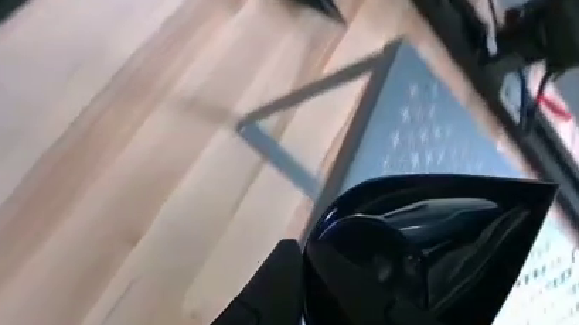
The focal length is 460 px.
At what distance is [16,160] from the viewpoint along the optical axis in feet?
0.810

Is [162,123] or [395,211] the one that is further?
[162,123]

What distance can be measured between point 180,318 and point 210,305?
22 millimetres

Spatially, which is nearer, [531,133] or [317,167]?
[317,167]

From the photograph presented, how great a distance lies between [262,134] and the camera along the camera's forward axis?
1.173 ft

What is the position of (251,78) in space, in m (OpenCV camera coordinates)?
(-0.030, -0.066, 0.363)

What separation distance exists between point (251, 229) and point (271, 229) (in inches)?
0.70

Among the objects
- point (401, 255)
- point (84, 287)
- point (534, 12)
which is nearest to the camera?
point (401, 255)

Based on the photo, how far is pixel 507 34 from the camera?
21.47 inches

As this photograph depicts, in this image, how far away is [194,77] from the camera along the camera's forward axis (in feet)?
1.088

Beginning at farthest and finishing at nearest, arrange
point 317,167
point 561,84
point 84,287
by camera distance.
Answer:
1. point 561,84
2. point 317,167
3. point 84,287

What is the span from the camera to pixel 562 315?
60.5 cm

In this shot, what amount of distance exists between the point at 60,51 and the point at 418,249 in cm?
24.2

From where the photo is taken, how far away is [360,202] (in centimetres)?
14.3

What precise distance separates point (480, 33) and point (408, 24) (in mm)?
113

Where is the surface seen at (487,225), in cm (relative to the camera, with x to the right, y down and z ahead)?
(6.1, 1.9, 14.3)

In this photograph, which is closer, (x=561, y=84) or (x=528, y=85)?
(x=528, y=85)

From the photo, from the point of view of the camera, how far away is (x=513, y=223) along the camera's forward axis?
0.143 m

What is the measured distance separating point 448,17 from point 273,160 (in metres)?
0.309

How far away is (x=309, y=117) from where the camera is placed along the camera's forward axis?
39.3 centimetres

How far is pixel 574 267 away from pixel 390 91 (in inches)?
23.11

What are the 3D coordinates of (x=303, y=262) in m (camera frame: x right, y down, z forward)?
(0.003, 0.020, 0.091)

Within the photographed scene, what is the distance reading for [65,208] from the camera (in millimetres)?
258
